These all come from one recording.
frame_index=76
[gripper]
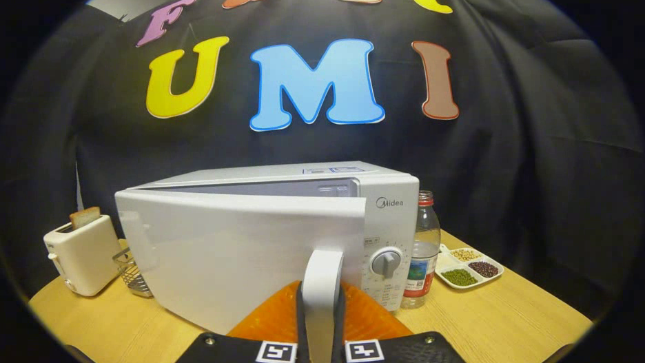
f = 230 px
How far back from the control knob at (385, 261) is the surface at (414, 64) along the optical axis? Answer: My estimate is 28.1 centimeters.
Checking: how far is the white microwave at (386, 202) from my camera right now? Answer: The white microwave at (386, 202) sits about 24.7 centimeters away.
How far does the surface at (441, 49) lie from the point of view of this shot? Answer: 53.4 centimeters, roughly.
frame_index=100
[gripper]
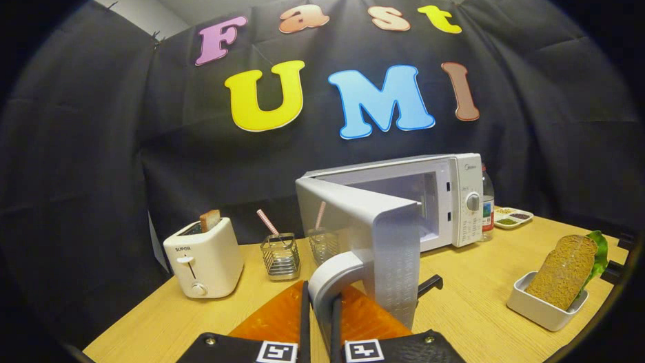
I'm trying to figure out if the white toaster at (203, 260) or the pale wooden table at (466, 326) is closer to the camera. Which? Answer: The pale wooden table is nearer the lens.
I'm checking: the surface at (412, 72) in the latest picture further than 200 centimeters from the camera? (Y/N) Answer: N
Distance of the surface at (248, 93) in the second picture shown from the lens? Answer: 77.1 centimeters or so.
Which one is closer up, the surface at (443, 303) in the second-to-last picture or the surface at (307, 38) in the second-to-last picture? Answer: The surface at (443, 303) in the second-to-last picture, it seems.
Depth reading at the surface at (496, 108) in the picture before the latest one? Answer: Depth: 53.9 centimeters.
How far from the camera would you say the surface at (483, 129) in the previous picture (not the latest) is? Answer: Close to 56.8 centimeters.
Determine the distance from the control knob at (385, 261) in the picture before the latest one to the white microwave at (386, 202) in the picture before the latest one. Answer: Estimated: 8.7 centimeters.
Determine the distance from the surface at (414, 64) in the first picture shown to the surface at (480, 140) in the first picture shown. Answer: Somewhere around 33.1 centimeters.
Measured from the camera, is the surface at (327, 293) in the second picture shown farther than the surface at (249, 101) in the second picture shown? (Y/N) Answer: N
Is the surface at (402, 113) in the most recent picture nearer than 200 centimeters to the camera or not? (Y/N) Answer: Y
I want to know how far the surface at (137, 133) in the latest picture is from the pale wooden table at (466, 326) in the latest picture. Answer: They're about 126.9 centimeters apart.
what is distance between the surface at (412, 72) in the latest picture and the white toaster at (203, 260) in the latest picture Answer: Close to 96.3 centimeters.
